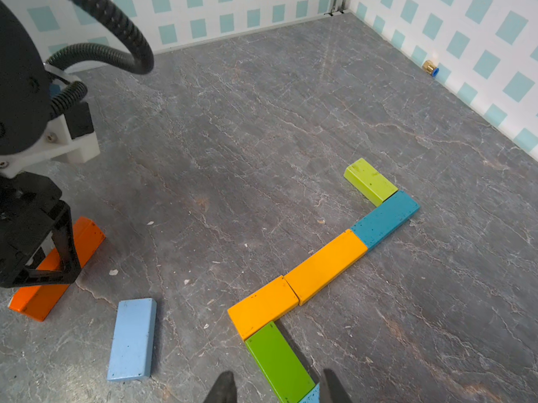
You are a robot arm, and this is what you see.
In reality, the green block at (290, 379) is 2.9 centimetres wide.
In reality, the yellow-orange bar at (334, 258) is 3.0 centimetres wide.
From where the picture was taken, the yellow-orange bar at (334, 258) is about 28.4 centimetres away.
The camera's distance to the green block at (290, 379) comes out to 22.7 centimetres.
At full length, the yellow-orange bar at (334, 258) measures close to 8.9 centimetres.
